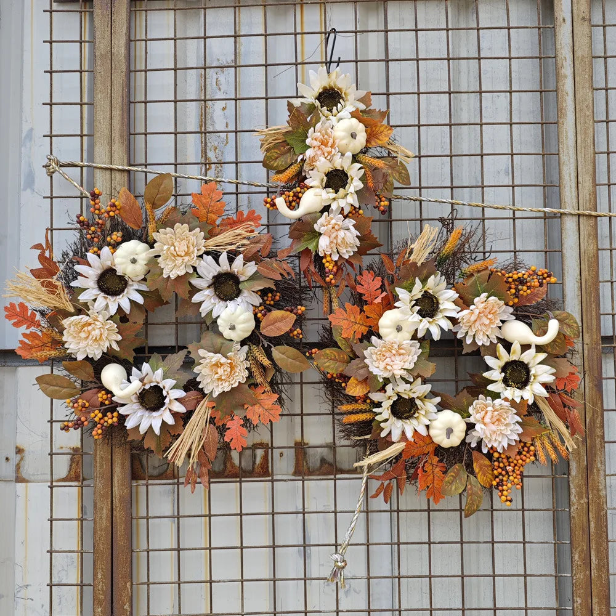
[request] how far the curved white gourd stem near <527, 333> from the surface at <503, 98>
Reply in plain English.
[reply] Just about 1.7 ft.
[request] depth from camera for the small white pumpkin near <132, 259>
Reply in plain English.
[reply] 4.4 ft, roughly.
[request] Any idea how far the surface at <371, 320> is from the small white pumpkin near <132, 259>? Reply in plain English.
[reply] About 1.6 ft.
